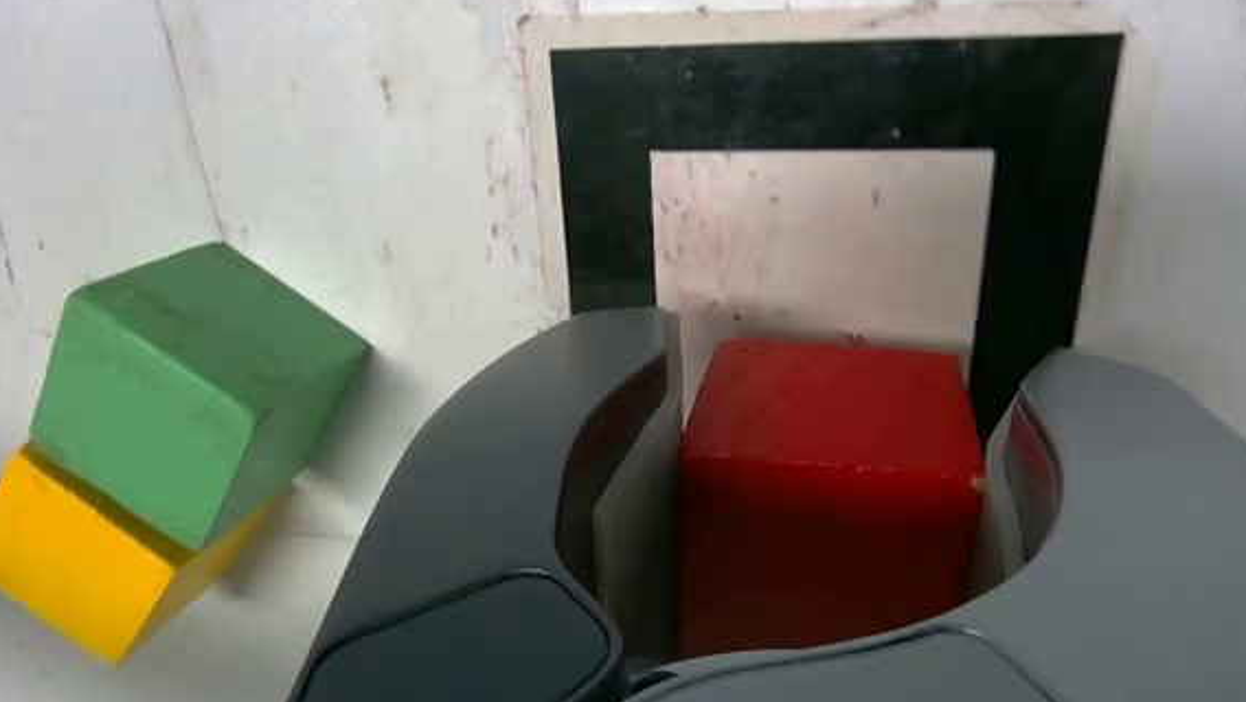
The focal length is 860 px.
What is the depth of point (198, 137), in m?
0.174
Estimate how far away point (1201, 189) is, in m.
0.142
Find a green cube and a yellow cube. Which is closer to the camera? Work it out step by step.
Green cube: pixel (200, 380), depth ~ 15.3 cm
Yellow cube: pixel (58, 545), depth ~ 17.4 cm
Comparison: 15.3 < 17.4
Answer: green cube
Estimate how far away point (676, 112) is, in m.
0.154
